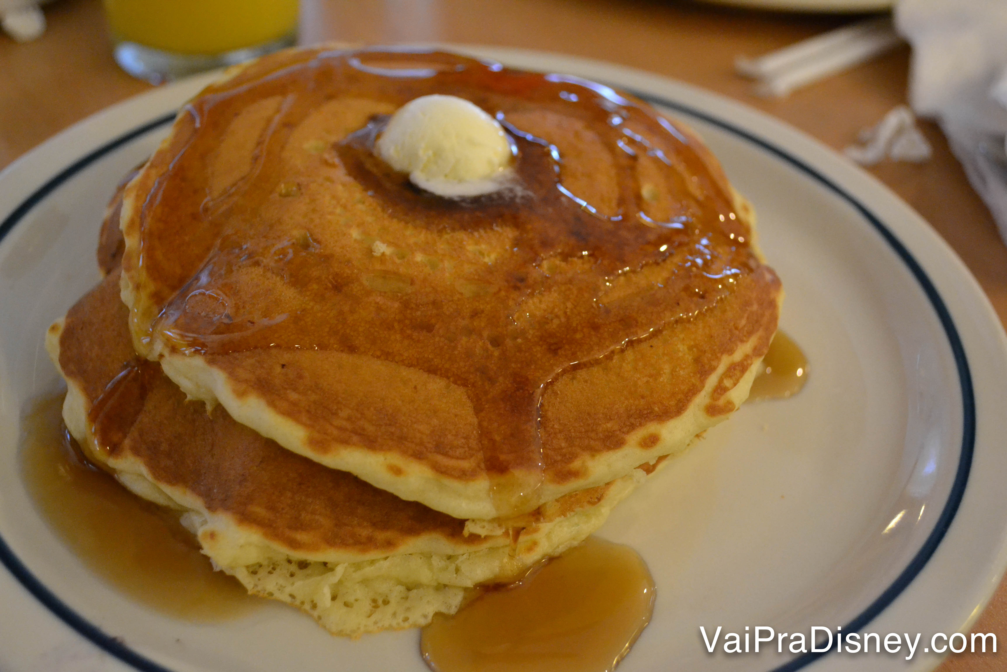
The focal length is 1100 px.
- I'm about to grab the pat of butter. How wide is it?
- roughly 29 mm
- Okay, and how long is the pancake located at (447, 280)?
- roughly 134 mm
